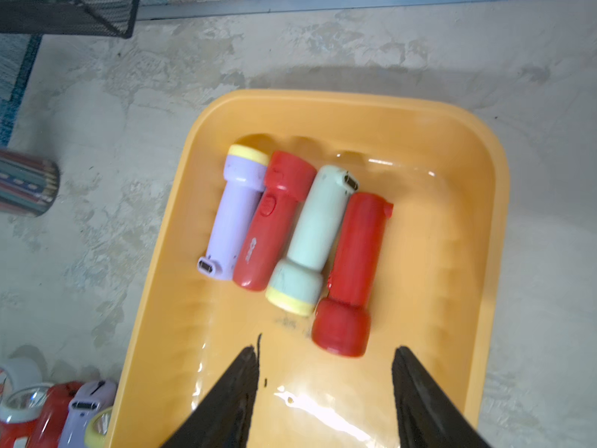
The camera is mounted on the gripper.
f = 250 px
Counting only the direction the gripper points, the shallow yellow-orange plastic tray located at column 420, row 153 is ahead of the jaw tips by 6.1 in.
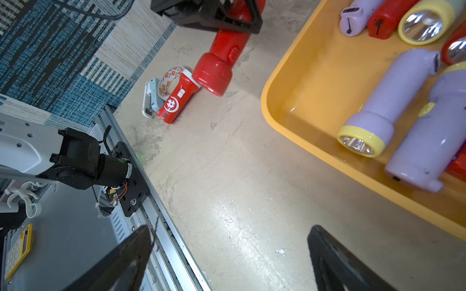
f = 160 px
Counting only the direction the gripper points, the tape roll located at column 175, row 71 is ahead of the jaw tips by 15.2 in.
